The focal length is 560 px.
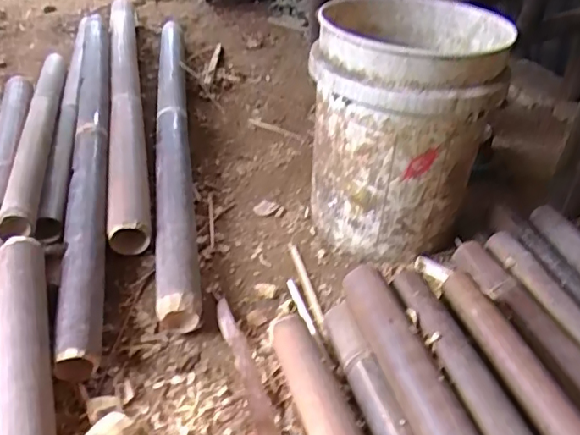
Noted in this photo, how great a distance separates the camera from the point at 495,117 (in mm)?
1399

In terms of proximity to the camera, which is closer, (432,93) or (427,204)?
(432,93)

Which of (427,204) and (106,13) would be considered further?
(106,13)

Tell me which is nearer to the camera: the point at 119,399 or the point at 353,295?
the point at 119,399

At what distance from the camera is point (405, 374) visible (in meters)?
0.642

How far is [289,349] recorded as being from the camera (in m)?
0.722

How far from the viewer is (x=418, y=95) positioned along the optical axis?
29.80 inches

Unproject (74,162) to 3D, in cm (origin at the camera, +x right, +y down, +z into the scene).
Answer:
(-37.2, -9.4, 96.0)

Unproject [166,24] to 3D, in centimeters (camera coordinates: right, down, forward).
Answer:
(-36.9, -57.5, 165.7)

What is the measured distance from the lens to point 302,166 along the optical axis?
1187mm

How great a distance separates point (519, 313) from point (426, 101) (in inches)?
12.92

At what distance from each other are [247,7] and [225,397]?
160.8cm

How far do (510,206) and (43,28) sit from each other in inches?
53.36

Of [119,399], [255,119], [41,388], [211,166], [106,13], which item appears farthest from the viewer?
[106,13]

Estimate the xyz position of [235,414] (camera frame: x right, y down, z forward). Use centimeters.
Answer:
(-6.6, 24.1, 68.5)

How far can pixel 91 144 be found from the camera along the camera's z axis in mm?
1070

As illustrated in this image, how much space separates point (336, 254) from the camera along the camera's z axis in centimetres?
95.4

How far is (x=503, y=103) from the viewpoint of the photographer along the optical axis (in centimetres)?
148.9

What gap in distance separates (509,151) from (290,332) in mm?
801

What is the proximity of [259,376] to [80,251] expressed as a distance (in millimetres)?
308

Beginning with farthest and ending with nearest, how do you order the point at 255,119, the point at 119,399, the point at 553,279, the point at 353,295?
1. the point at 255,119
2. the point at 553,279
3. the point at 353,295
4. the point at 119,399

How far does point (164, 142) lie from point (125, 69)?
2.455 ft

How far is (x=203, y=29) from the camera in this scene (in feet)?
5.870
